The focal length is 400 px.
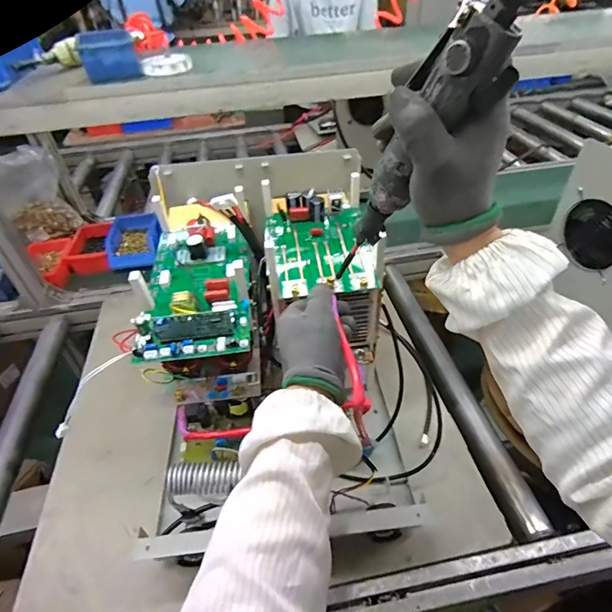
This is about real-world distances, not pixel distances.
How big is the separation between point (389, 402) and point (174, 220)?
0.43 metres

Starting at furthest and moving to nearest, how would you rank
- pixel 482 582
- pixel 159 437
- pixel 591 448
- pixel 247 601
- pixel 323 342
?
pixel 159 437 → pixel 482 582 → pixel 323 342 → pixel 591 448 → pixel 247 601

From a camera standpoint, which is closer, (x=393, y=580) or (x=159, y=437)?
(x=393, y=580)

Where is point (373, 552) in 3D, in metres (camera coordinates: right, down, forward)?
(0.081, 0.297, 0.481)

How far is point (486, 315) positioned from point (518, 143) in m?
1.36

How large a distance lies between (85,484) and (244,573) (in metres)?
0.39

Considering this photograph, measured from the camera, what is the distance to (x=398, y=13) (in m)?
0.97

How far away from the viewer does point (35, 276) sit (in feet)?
2.64

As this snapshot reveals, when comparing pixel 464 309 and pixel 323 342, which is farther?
pixel 323 342

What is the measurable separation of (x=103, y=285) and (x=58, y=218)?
22.0 cm

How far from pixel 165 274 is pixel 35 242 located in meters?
0.64

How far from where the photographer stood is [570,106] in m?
1.70

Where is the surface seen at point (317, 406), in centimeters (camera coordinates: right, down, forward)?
(0.9, 8.4, 33.5)

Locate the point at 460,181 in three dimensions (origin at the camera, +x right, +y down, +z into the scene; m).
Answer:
(0.106, -0.085, 0.273)

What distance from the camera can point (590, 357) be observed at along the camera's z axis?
0.28 metres

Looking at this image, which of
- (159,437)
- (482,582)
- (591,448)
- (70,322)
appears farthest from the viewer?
(70,322)

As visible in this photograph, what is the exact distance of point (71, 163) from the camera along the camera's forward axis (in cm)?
149.3

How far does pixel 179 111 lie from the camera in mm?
704

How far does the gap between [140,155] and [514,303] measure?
1.65 m

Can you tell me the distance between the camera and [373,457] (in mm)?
537

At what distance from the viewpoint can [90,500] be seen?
1.749 ft

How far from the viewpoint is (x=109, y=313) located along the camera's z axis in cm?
81.3
